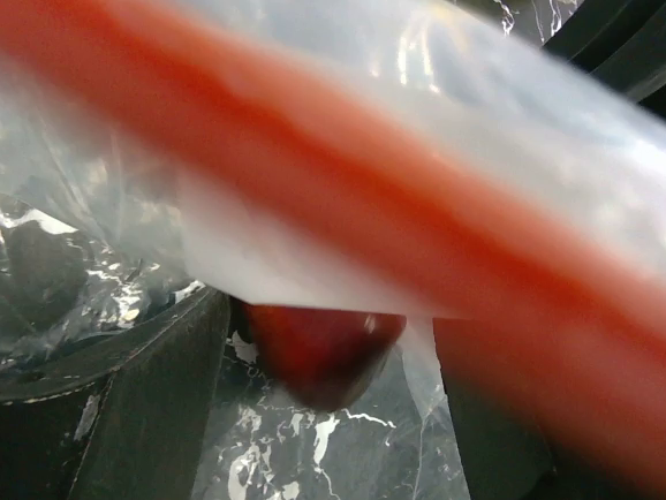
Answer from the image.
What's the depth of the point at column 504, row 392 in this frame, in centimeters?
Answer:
8.8 centimeters
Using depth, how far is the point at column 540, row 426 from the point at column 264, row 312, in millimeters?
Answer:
95 millimeters
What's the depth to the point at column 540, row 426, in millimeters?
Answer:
72 millimeters
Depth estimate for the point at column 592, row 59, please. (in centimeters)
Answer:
13.6 centimeters
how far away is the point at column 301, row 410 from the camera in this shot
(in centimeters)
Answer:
17.6 centimeters
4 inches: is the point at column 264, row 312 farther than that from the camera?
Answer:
yes
